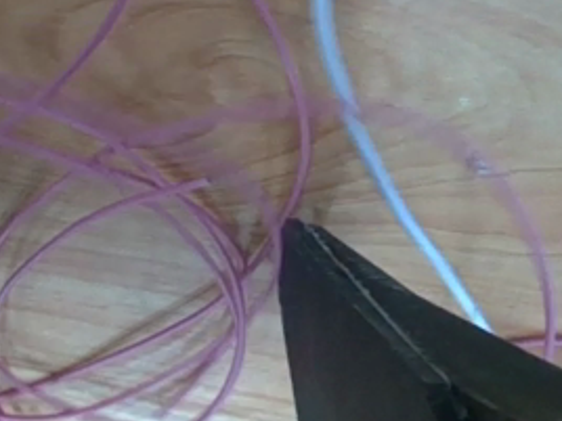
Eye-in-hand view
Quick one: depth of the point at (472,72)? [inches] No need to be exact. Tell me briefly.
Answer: The distance from the camera to the point at (472,72) is 6 in.
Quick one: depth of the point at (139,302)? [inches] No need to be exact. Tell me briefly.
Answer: The distance from the camera to the point at (139,302) is 6 in.
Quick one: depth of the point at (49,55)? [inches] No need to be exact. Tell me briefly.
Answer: The distance from the camera to the point at (49,55) is 5 in.
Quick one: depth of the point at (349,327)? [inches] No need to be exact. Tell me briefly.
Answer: The distance from the camera to the point at (349,327) is 4 in.
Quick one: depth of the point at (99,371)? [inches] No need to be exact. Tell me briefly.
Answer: The distance from the camera to the point at (99,371) is 7 in.
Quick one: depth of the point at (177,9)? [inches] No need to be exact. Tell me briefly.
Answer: The distance from the camera to the point at (177,9) is 5 in.
